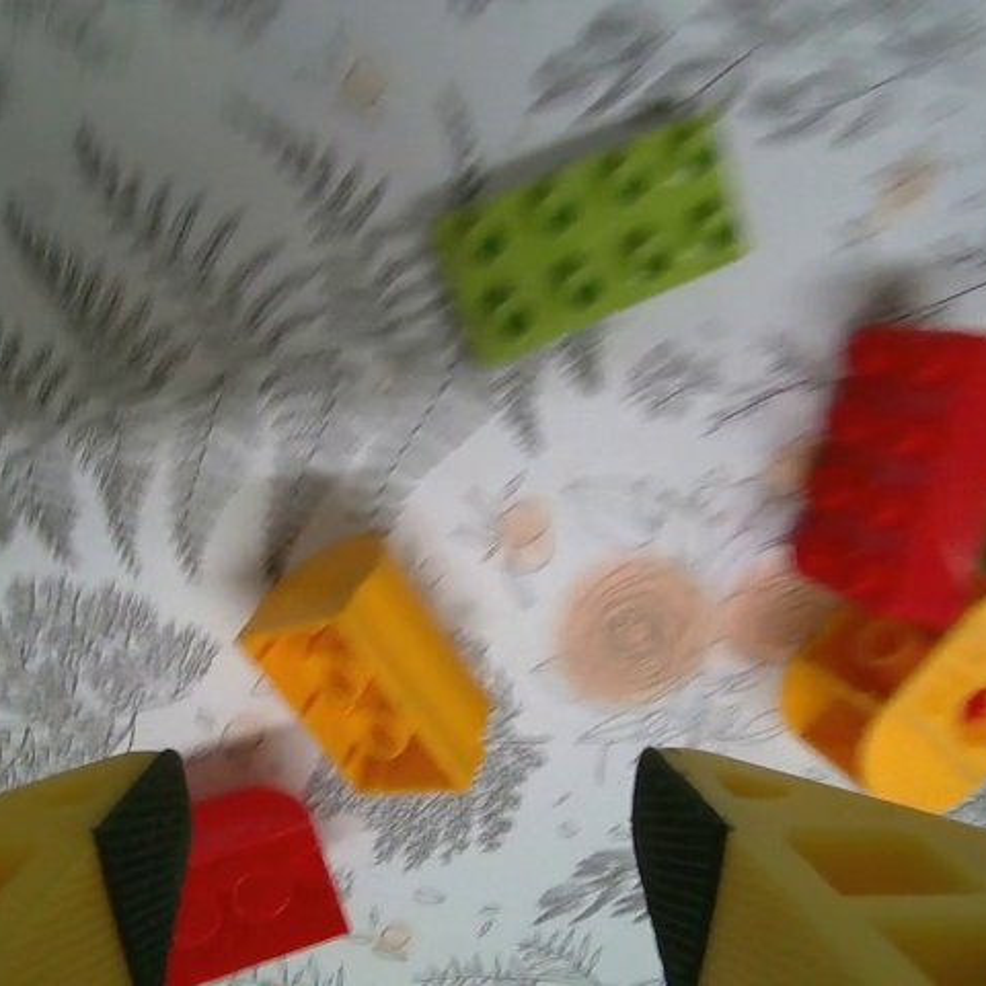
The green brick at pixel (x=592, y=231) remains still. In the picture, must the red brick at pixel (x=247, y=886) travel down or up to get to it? Up.
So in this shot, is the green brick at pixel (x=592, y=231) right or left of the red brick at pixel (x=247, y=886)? Right.
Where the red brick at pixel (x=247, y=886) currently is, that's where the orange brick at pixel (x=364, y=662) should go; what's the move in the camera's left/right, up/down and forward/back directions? Left by 1.0 in, down by 2.1 in, forward by 0.9 in.
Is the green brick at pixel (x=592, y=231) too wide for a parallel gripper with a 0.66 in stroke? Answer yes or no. Yes.
